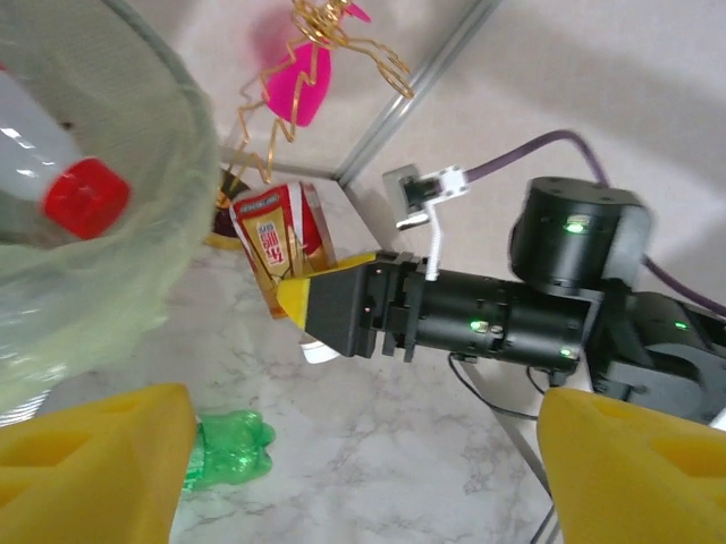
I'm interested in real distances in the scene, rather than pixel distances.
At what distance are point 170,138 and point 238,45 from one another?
0.45m

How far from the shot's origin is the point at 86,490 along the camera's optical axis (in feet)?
0.20

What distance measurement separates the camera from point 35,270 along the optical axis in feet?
0.36

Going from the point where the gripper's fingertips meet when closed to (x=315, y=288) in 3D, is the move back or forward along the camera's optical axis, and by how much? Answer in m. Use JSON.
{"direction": "forward", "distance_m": 0.186}

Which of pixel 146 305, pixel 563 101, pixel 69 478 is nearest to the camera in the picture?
pixel 69 478

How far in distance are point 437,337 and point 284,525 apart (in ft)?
0.83

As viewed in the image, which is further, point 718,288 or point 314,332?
point 718,288

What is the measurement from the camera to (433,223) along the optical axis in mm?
290

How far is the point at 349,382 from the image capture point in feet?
1.90

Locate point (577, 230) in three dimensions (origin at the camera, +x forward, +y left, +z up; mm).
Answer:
(250, -122, 22)

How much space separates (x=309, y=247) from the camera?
1.013 feet

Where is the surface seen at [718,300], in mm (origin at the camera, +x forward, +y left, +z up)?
(600, -488, -42)

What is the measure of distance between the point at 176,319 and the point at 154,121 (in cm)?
28.4

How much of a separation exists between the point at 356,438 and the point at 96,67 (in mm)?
443

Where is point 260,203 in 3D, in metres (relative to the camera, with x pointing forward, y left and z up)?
(0.305, 0.070, 0.046)

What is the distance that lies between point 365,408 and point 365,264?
1.131 ft

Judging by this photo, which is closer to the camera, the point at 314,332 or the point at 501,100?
the point at 314,332

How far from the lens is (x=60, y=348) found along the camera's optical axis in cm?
11.3

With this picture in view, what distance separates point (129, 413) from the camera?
0.08m

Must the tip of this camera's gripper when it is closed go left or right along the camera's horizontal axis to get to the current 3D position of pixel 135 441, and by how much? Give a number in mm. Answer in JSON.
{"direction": "left", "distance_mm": 39}

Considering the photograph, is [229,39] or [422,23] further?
[422,23]

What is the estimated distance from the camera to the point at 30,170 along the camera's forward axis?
16.7cm

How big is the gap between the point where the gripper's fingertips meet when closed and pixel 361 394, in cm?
49.9

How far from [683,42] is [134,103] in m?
0.71

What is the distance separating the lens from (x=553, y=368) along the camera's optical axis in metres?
0.29

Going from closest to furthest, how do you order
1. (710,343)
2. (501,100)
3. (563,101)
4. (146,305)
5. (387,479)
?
(146,305) → (710,343) → (387,479) → (563,101) → (501,100)

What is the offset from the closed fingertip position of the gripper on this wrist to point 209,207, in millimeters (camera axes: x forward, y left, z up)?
(90, 65, 56)
